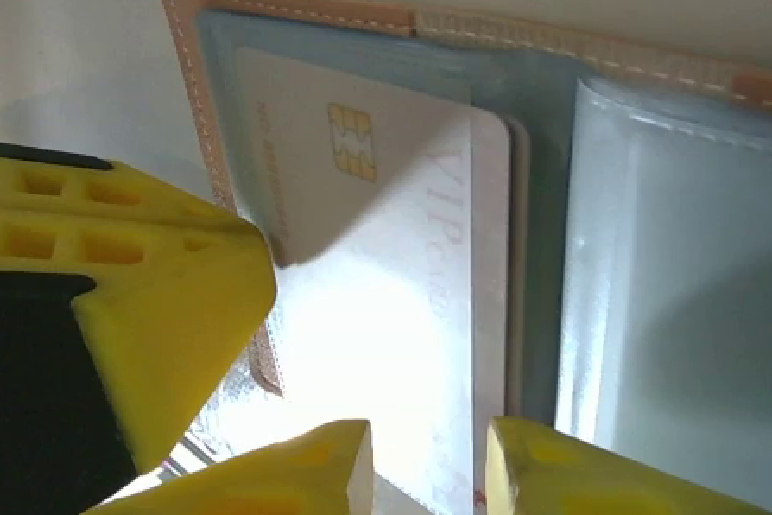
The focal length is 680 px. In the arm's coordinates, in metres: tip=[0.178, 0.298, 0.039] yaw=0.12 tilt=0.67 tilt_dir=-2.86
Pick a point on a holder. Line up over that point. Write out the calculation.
Holder: pixel (771, 313)
Spot straight below the gripper: (503, 376)
Offset right in the picture ≈ 0.032 m
Offset up in the picture ≈ 0.029 m
Picture right, in the arm's axes = (cos(yaw), sin(yaw)) = (cos(0.12), sin(0.12)) = (0.993, 0.120)
Picture up, in the arm's axes = (-sin(yaw), cos(yaw)) = (-0.120, 0.993)
Move = offset right × picture right + offset up × picture up = 0.032 × (0.993, 0.120) + 0.029 × (-0.120, 0.993) = (0.028, 0.033) m
Target = tip + move = (0.178, 0.298) + (0.028, 0.033) = (0.206, 0.331) m
Length of the move = √(0.028² + 0.033²) = 0.043 m
Lined up to begin with (within 0.02 m)? 0.043 ≥ 0.02, so no
